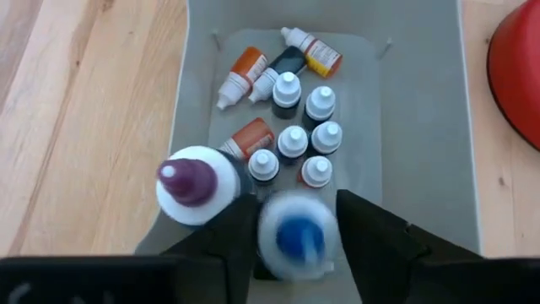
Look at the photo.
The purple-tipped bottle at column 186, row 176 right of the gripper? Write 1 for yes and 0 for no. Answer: 0
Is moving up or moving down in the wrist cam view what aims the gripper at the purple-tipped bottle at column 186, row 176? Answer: Should be up.
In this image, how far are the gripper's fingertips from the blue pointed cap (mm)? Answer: 21 mm.
